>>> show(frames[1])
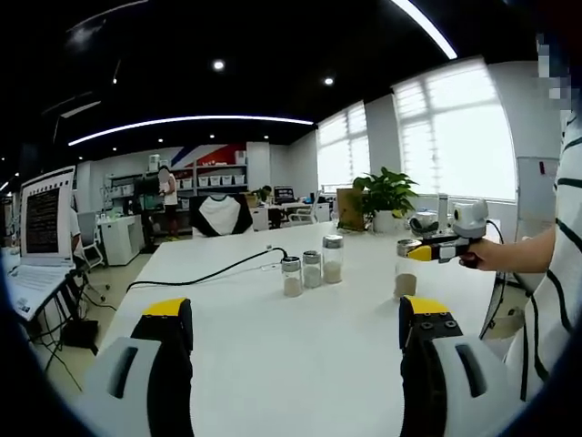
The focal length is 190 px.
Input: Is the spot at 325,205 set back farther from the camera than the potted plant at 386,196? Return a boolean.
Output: True
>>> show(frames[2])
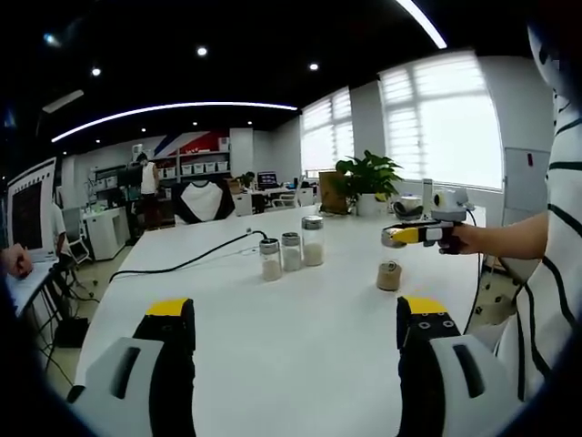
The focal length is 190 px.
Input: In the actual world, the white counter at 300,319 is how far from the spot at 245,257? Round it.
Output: 0.3 meters.
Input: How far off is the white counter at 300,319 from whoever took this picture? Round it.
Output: 0.3 meters.
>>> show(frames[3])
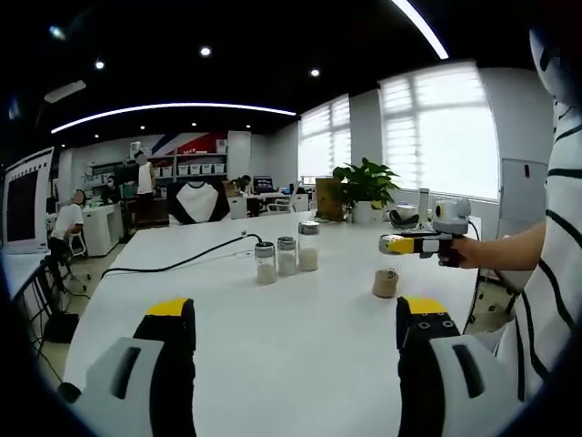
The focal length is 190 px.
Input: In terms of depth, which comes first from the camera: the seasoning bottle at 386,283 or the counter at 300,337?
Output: The counter.
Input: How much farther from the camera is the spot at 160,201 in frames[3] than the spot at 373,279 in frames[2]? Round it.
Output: 3.5 meters.
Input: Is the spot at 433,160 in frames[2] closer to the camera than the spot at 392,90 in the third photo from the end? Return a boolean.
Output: True
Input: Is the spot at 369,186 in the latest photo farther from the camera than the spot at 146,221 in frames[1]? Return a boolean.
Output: False
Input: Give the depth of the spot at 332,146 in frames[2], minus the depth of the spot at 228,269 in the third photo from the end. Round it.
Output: 2.9 meters.
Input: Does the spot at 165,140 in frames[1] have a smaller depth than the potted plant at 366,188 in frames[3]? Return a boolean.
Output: False
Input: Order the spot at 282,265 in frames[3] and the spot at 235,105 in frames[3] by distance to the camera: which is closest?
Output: The spot at 282,265 in frames[3].
